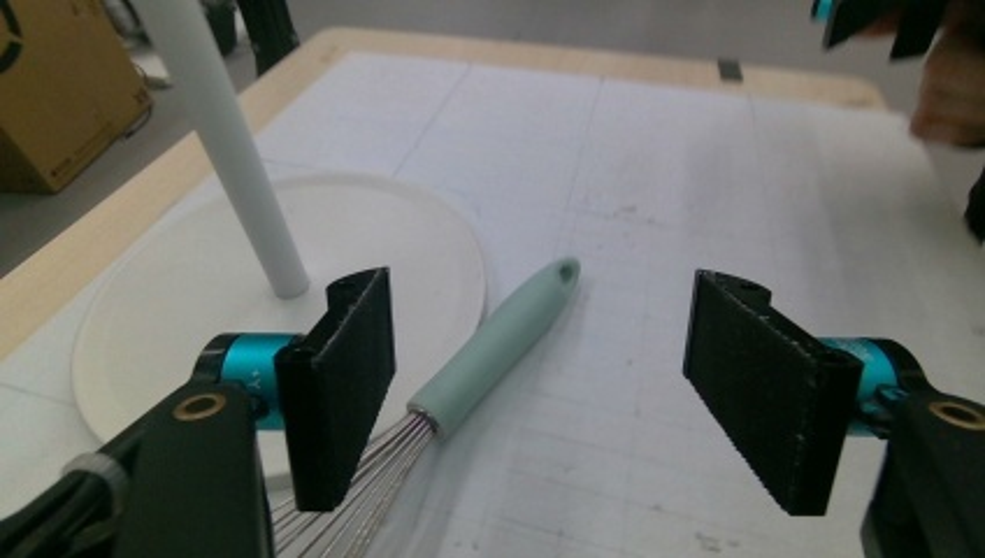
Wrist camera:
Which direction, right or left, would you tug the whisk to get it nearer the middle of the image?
Right.
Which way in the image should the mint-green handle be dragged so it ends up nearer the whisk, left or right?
Left.
